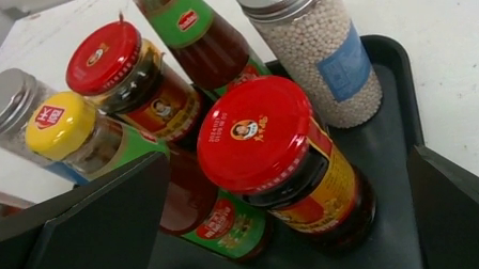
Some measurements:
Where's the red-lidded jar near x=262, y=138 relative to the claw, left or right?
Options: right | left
left
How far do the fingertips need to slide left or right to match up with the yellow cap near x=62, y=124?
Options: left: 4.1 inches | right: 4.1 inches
left: 4.1 inches
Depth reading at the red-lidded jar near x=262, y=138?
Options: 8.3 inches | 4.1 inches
8.3 inches
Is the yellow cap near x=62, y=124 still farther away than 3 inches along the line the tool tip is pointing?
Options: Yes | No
No
